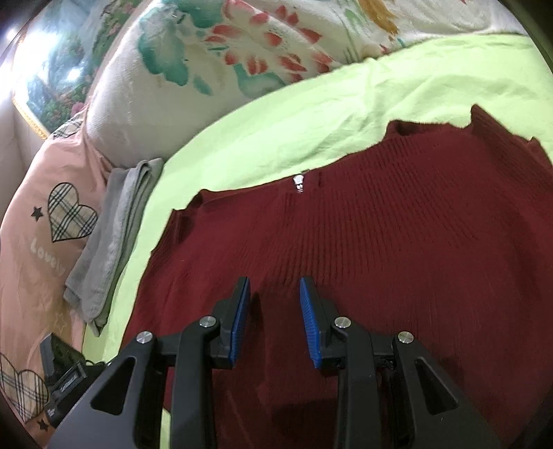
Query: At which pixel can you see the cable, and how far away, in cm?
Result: This image doesn't seem to have a cable in it.
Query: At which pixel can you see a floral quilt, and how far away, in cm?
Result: column 207, row 59, 30.2 centimetres
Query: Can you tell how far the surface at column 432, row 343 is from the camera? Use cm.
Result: 6.7 centimetres
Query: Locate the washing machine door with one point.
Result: I don't see the washing machine door anywhere in the frame.
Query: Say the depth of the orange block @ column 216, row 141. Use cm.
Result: The camera can't see the orange block from here.
